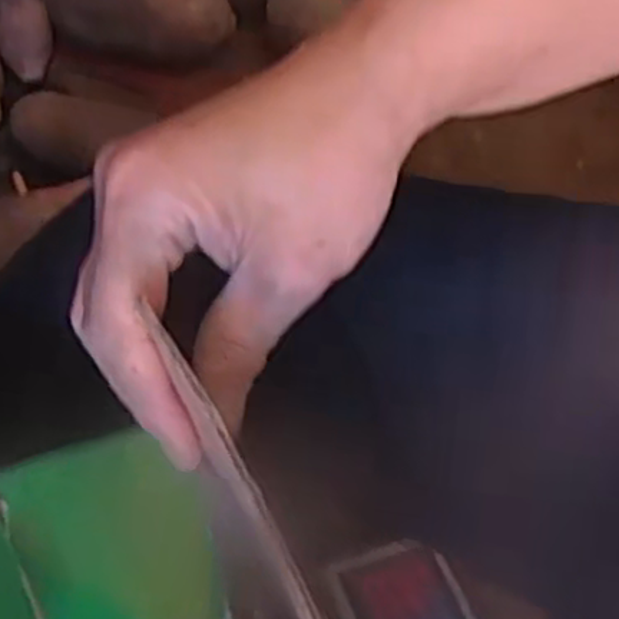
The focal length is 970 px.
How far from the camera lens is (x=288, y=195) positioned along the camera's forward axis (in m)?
0.256

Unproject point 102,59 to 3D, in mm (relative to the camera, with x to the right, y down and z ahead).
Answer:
(-177, -212, 848)

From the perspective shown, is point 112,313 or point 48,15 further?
point 48,15

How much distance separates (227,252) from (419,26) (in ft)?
0.263

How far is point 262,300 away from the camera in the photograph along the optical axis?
268 millimetres

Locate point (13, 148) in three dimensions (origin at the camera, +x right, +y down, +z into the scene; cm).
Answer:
(-23.7, -12.8, 79.1)

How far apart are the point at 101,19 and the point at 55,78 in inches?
2.60

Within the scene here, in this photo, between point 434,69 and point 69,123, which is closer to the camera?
point 434,69

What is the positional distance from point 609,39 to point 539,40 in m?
0.028

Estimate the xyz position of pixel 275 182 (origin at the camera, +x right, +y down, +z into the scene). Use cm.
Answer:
(-0.9, -3.3, 25.5)

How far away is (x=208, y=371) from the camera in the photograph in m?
0.274

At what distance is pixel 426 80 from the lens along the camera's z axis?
27.3 centimetres

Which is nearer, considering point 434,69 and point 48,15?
point 434,69

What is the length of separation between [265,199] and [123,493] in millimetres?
113

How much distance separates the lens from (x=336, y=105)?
26.0 centimetres

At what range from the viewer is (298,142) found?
25.6 cm

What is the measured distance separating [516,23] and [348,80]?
0.167ft

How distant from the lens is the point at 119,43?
2.731 ft

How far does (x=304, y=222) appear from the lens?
0.847 ft

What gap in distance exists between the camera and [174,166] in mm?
251

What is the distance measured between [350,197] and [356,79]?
31mm
